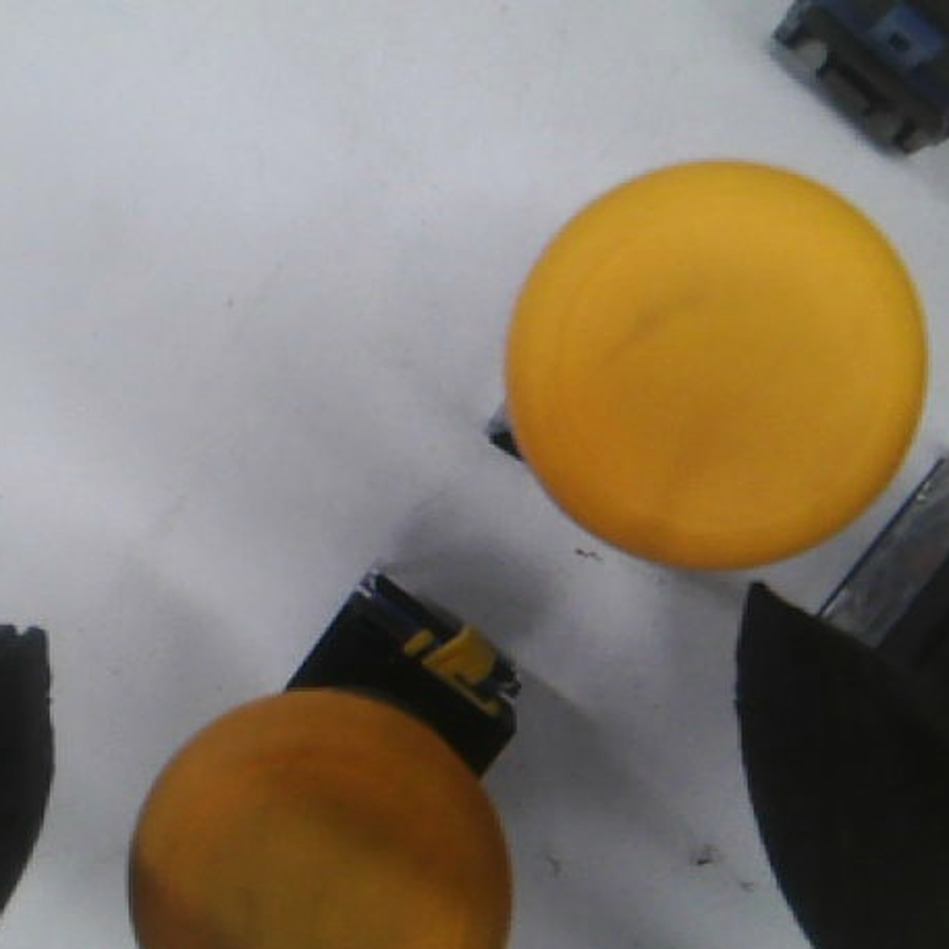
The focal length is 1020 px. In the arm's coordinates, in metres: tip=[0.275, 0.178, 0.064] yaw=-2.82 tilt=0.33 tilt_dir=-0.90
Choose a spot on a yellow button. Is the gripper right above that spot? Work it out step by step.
Yellow button: at (717, 351)
Going straight down, the gripper lands at: (386, 747)
Gap right in the image: about 0.030 m
Gap up in the image: about 0.046 m
Image right, in the arm's axes = (cos(yaw), sin(yaw)) = (cos(-2.82), sin(-2.82)) = (-0.949, -0.316)
Image up, in the arm's axes = (-sin(yaw), cos(yaw)) = (0.316, -0.949)
Move = gap right * image right + gap up * image up = 0.030 * (-0.949, -0.316) + 0.046 * (0.316, -0.949) = (-0.014, -0.053) m
Target = tip + move = (0.275, 0.178) + (-0.014, -0.053) = (0.261, 0.125) m
Length of the move = sqrt((-0.014)^2 + (-0.053)^2) = 0.055 m
Lined up (within 0.02 m)? 0.055 >= 0.02, so no
